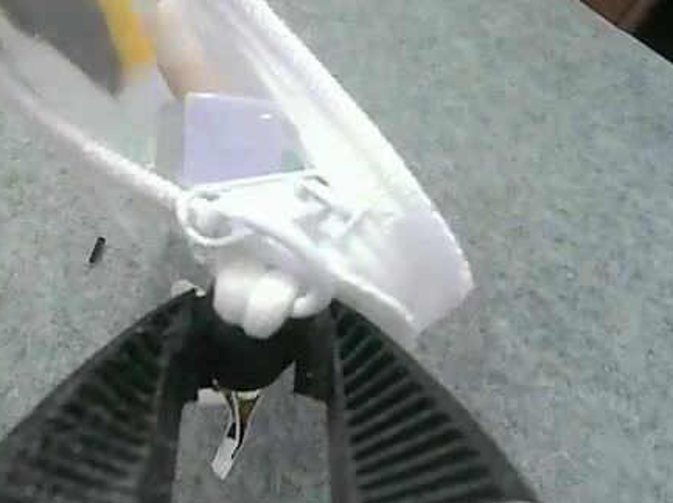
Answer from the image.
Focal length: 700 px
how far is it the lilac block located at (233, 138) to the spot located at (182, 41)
Around 0.022 metres.

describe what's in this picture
a black ribbed gripper is at the knotted cord of a white see-through bag with a few things showing in or behind it, over a speckled grey-green surface with a few small bits on it.

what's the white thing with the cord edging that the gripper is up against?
it looks like a see-through mesh pouch or bag with white trim and a white cord.

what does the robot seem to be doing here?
it seems to be handling a white see-through bag by its corded end.

